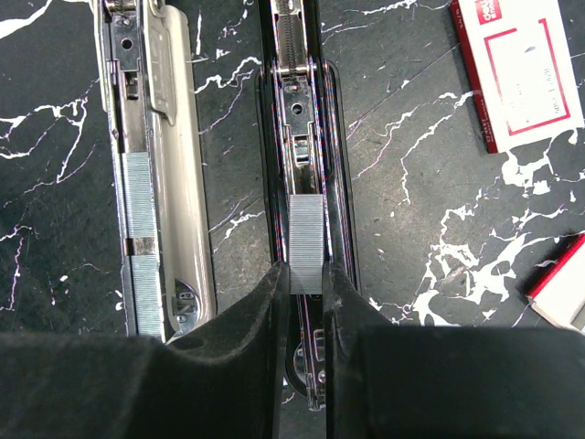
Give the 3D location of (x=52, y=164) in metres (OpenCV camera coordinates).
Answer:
(-0.112, -0.026, 0.195)

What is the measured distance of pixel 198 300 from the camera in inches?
7.26

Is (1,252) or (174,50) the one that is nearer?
(174,50)

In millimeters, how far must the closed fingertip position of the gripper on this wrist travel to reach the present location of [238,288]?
55

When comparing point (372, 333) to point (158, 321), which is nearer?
point (372, 333)

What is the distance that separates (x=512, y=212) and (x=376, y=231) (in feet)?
0.210

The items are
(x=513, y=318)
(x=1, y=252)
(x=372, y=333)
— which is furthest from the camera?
(x=1, y=252)

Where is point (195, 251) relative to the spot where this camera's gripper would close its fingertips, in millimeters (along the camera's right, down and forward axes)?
(-49, -5, 34)

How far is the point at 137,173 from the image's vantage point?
0.161 m

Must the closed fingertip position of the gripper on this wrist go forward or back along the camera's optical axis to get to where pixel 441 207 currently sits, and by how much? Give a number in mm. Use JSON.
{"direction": "forward", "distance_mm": 30}

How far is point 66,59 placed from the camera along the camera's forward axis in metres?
0.189

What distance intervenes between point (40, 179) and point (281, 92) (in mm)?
126

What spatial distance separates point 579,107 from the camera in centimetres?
15.7

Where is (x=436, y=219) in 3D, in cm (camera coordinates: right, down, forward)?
(6.7, 0.0, 18.0)

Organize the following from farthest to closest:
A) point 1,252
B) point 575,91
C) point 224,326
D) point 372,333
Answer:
point 1,252, point 575,91, point 224,326, point 372,333

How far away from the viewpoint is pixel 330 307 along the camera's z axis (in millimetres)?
97

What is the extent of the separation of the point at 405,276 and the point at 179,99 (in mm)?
129

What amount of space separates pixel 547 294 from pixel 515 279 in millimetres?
15

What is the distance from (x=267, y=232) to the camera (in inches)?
7.37

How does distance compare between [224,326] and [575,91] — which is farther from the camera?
[575,91]

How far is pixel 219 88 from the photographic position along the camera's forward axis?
183mm

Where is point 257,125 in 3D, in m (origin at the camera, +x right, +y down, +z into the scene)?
(-0.016, -0.043, 0.183)

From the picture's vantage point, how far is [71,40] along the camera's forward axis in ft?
0.615

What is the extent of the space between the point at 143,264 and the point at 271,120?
0.077m

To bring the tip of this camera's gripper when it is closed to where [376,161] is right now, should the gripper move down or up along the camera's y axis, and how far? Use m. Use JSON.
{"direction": "up", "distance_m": 0.046}

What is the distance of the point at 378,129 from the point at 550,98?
7.3cm

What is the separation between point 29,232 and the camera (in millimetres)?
200
